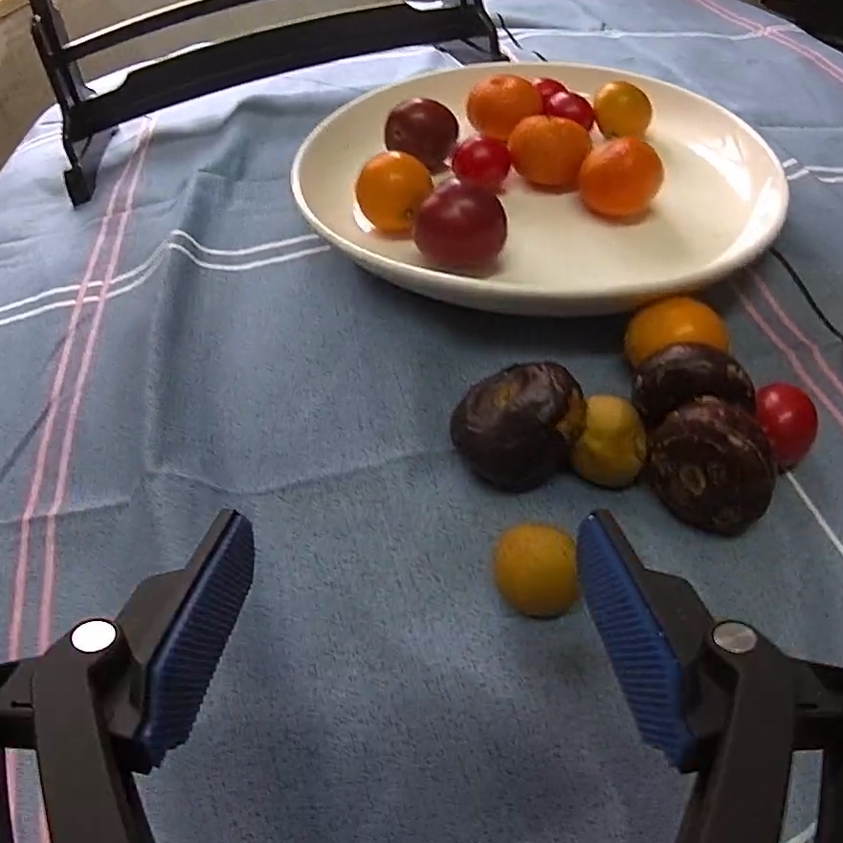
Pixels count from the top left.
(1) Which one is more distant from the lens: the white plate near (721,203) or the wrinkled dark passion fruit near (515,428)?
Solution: white plate
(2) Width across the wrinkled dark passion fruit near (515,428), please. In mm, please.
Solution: 42
